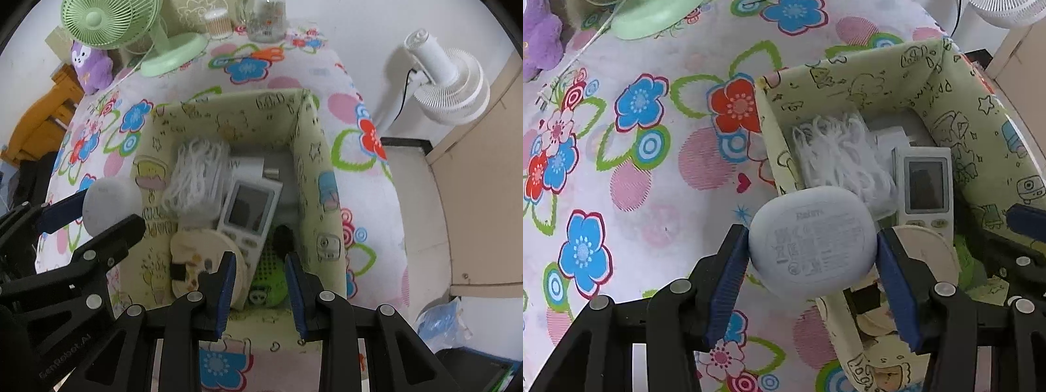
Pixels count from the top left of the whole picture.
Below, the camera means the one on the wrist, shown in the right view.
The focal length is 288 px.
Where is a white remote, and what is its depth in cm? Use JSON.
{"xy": [927, 191], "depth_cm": 19.0}
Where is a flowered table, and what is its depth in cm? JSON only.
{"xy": [643, 205], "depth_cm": 24.0}
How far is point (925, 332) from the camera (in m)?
0.06
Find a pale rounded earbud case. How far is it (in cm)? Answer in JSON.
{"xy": [813, 242], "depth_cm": 10.6}
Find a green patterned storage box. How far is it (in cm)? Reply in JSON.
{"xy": [854, 74], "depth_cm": 19.0}
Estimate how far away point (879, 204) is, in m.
0.18
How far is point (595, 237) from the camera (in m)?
0.23
